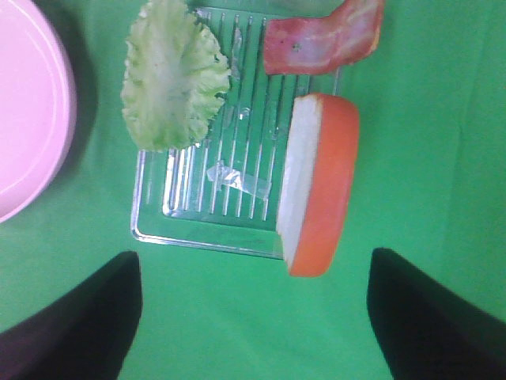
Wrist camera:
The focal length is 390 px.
From the camera's view, to sweep the lettuce away from the gripper, do you sweep to the right?

no

I want to add a text label beside the lettuce on its side facing the gripper. Should it go to the right or left of the lettuce?

right

